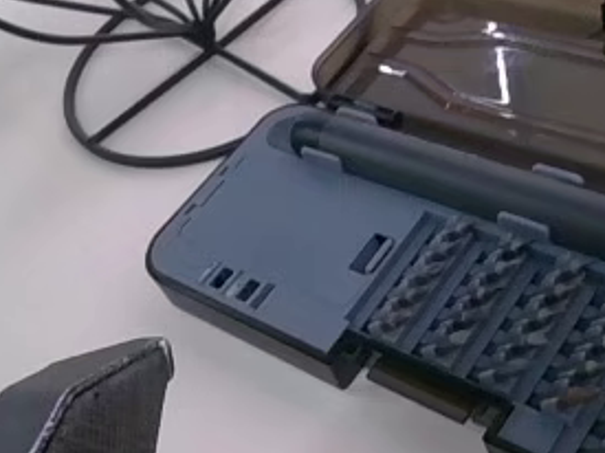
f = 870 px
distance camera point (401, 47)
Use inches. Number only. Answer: 13.1
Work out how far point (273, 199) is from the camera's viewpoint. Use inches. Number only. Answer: 11.0
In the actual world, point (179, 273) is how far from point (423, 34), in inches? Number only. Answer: 5.4
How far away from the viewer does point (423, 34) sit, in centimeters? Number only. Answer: 33.4
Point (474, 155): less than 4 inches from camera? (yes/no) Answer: No
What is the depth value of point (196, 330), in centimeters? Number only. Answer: 27.4
